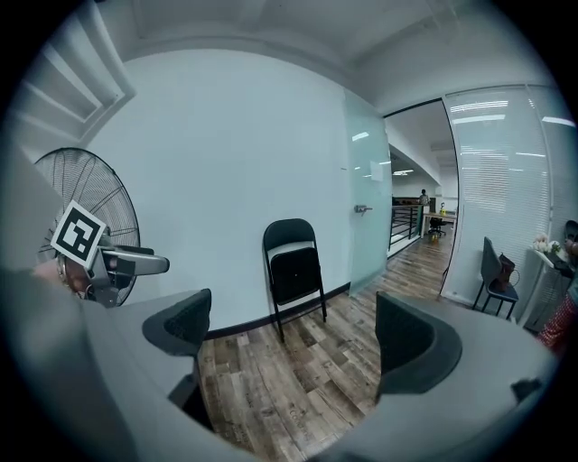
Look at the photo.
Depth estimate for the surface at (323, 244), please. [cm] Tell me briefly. From the lens, the surface at (323, 244) is about 128.2 cm away.
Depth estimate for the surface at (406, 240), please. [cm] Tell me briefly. From the lens, the surface at (406, 240) is about 293.2 cm away.
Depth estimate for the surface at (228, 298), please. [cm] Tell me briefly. From the lens, the surface at (228, 298) is about 93.9 cm away.
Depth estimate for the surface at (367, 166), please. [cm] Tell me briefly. From the lens, the surface at (367, 166) is about 130.9 cm away.
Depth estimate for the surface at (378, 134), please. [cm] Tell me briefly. From the lens, the surface at (378, 134) is about 137.8 cm away.
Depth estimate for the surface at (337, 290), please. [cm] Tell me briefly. From the lens, the surface at (337, 290) is about 148.1 cm away.
